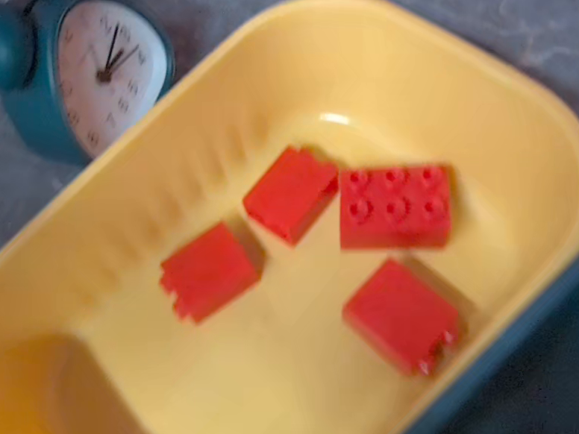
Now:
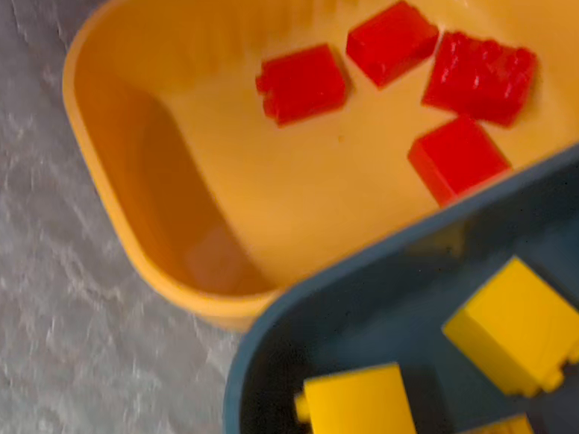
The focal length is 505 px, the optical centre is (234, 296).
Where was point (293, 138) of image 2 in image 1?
[214, 333]
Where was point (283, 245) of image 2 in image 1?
out of view
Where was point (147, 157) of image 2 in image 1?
[67, 406]
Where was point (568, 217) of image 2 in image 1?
[541, 351]
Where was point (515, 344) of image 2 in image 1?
out of view
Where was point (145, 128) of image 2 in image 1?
[58, 374]
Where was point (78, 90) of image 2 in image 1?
out of view
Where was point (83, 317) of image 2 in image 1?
out of view
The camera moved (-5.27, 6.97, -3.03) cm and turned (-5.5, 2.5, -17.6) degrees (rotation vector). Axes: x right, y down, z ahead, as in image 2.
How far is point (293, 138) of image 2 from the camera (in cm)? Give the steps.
Same point in image 1: (214, 333)
Lens distortion: small, but non-square pixels can throw off triangulation
Depth ≈ 27.7 cm
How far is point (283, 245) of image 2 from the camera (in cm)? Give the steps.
Same point in image 1: out of view, so can't triangulate
Depth ≈ 25.7 cm
